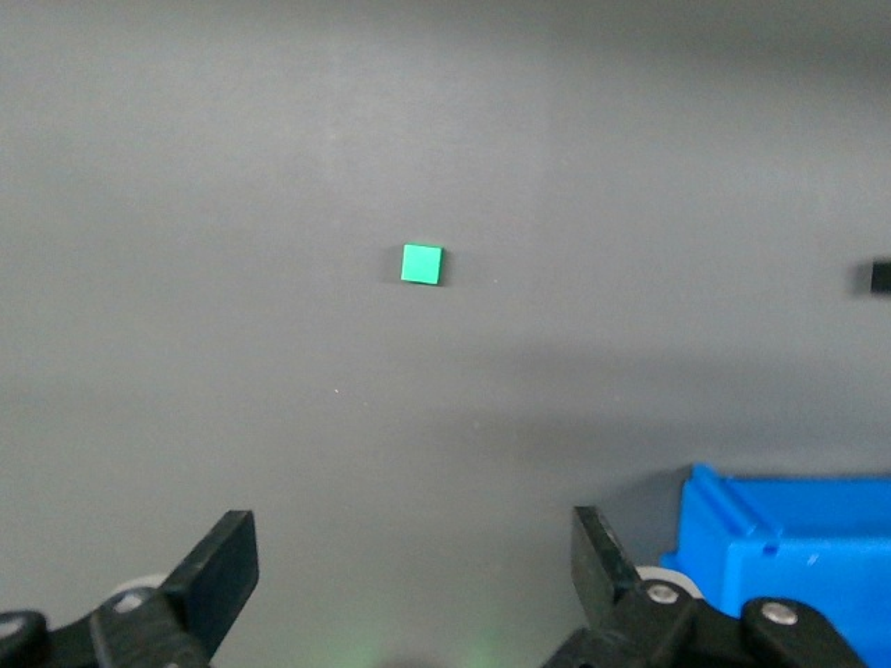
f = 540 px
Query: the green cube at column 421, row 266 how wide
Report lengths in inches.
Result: 1.6 in.
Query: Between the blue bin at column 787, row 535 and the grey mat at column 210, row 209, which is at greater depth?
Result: The grey mat.
